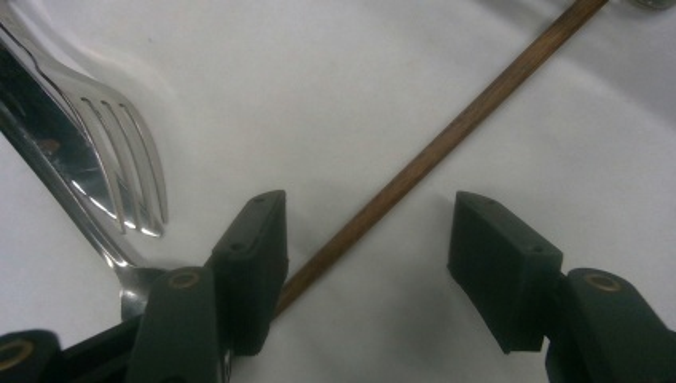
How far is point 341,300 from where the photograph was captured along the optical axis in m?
0.112

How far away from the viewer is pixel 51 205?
12.4 centimetres

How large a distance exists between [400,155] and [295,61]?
4.8 centimetres

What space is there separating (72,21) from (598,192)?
0.621 ft

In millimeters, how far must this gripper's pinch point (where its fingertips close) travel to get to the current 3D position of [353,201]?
5

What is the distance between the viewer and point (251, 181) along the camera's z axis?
0.117 m

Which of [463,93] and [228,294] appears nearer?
[228,294]

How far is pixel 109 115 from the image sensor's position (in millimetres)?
122

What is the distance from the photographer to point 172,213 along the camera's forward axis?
119 millimetres

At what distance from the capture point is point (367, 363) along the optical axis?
0.363ft

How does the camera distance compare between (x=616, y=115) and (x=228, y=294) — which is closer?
(x=228, y=294)

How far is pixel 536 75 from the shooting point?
10.9cm

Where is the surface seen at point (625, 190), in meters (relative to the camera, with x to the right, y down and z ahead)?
(0.088, 0.000, 0.105)

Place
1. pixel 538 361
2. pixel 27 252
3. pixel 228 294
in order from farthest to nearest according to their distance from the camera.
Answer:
pixel 27 252
pixel 538 361
pixel 228 294

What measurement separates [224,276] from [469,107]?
0.089 m

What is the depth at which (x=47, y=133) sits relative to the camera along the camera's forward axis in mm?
122

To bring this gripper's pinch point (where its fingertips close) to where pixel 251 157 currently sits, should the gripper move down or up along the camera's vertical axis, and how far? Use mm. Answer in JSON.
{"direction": "up", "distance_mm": 18}

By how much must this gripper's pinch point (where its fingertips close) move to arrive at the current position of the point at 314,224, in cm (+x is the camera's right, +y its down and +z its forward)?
(-1.6, 0.4, 0.2)

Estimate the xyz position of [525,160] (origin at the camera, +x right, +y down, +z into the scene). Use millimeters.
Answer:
(59, -10, 108)

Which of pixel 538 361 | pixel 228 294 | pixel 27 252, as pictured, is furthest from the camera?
pixel 27 252

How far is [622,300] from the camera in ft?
0.191

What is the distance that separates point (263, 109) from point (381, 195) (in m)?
0.049

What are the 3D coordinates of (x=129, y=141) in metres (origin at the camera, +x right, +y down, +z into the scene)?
(-0.073, -0.018, 0.121)

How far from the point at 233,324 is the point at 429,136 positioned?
0.262 ft

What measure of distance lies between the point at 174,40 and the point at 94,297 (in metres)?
0.095

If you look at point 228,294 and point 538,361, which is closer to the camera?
point 228,294

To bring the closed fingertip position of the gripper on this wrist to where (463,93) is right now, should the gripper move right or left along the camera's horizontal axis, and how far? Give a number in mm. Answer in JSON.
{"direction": "right", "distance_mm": 32}
